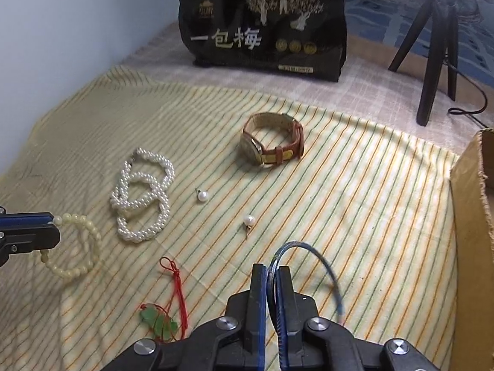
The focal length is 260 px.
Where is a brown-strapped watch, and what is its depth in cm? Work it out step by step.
Pixel: (250, 145)
Edge pixels: (240, 138), (304, 138)
Span in the image = 304 - 240 = 64 px
Actual span ~ 5.7 cm
Distance = focal length * actual span / span in the image = 260 * 5.7 / 64 = 23.2 cm
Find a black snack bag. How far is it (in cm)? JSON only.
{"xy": [281, 20], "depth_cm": 27.2}
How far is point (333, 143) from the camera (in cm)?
24.2
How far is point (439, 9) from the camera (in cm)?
18.5
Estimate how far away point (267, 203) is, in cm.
21.2
